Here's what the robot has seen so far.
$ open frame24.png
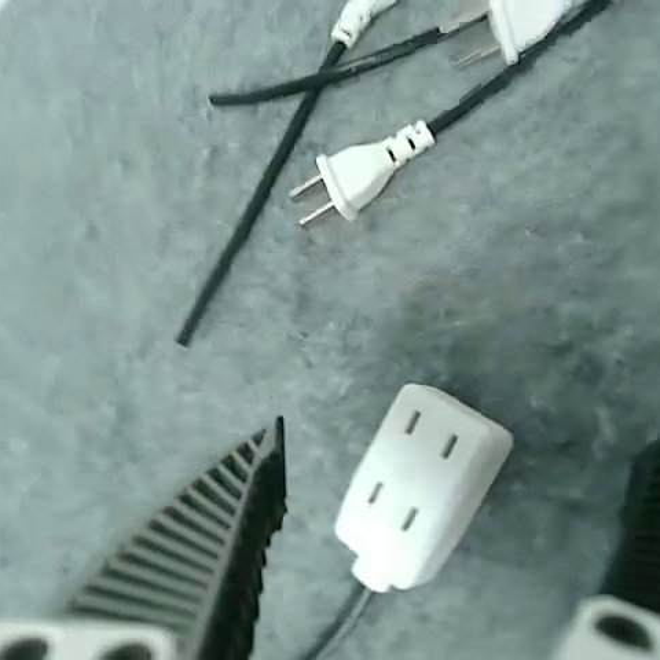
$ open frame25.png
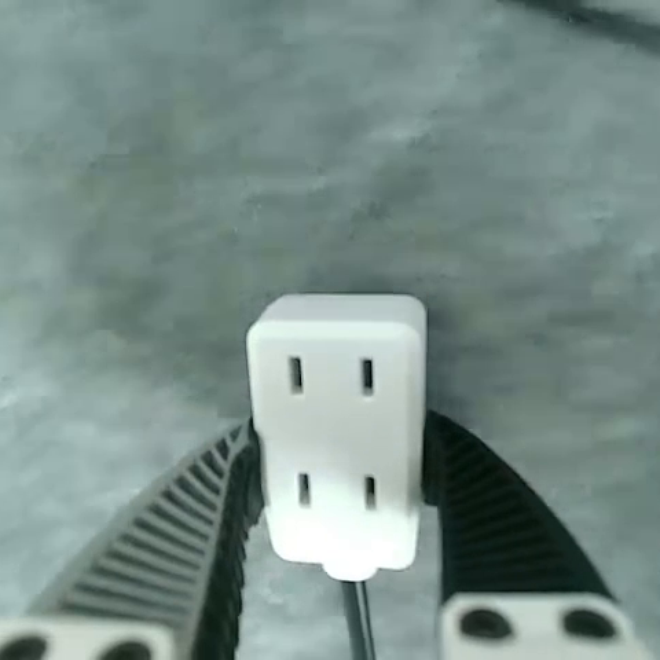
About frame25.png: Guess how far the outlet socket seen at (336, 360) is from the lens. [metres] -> around 0.104 m
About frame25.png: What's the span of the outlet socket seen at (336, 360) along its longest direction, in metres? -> around 0.051 m
